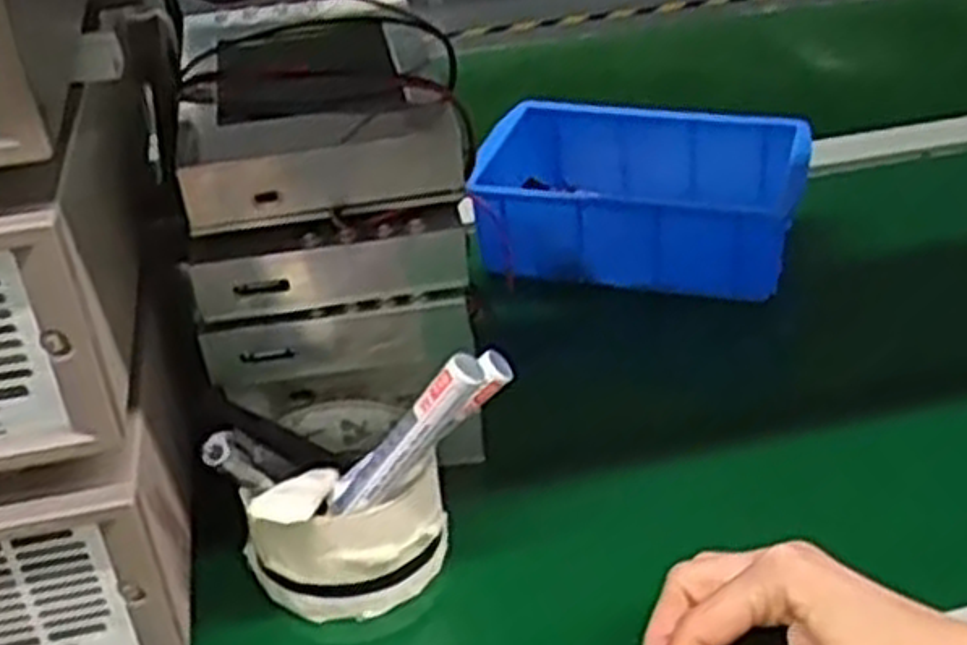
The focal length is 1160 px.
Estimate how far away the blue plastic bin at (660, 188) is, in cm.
70.8
